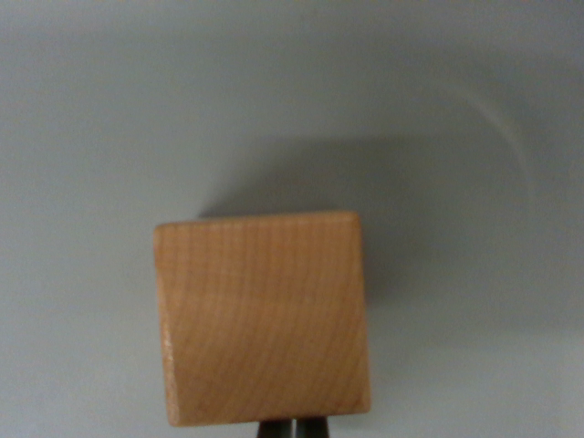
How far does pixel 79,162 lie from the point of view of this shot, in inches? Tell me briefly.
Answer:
Along the camera's viewing axis, pixel 79,162 is 6.4 inches out.
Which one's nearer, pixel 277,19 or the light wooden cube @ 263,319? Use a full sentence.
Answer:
From the camera's viewpoint, the closer of pixel 277,19 and the light wooden cube @ 263,319 is the light wooden cube @ 263,319.
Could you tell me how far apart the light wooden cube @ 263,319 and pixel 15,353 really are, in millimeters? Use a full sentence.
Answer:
Between the light wooden cube @ 263,319 and pixel 15,353, the distance is 90 millimeters.
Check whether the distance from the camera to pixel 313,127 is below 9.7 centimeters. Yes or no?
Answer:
No
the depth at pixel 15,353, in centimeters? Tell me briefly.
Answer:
The depth of pixel 15,353 is 16.5 centimeters.
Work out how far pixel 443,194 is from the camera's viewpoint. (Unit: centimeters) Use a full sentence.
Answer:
From the viewpoint of this photo, pixel 443,194 is 16.3 centimeters away.
